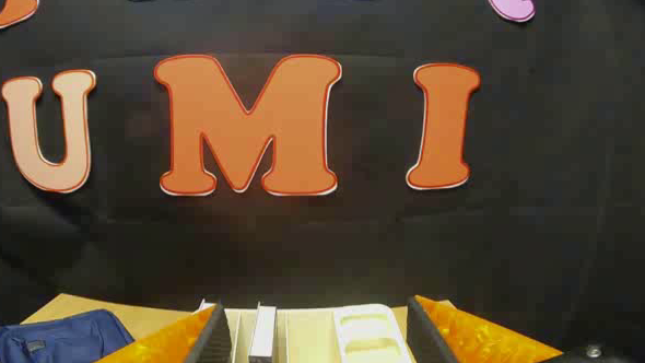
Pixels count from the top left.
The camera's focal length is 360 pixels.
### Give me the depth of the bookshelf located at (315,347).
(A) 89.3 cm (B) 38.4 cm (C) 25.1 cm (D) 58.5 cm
(D) 58.5 cm

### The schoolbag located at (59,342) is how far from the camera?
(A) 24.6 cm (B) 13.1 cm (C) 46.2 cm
(C) 46.2 cm

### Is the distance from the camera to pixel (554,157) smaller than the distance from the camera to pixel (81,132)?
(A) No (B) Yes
(A) No

